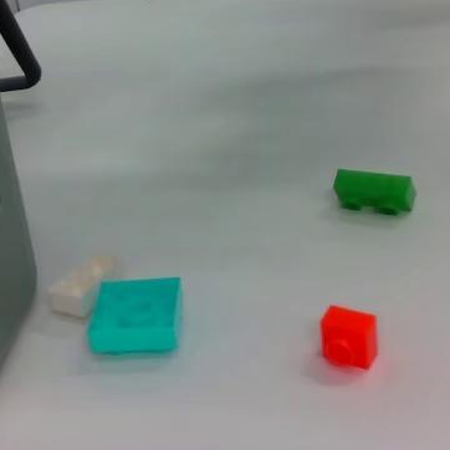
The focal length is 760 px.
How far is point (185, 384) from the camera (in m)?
0.258
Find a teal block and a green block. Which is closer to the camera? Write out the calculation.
Teal block: at (137, 315), depth ≈ 27.9 cm
Green block: at (376, 189), depth ≈ 33.1 cm
Compare the depths: 27.9 < 33.1
Closer: teal block
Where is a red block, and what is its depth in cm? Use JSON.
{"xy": [348, 336], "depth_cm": 24.8}
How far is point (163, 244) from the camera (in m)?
0.344
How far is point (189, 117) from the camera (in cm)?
48.0
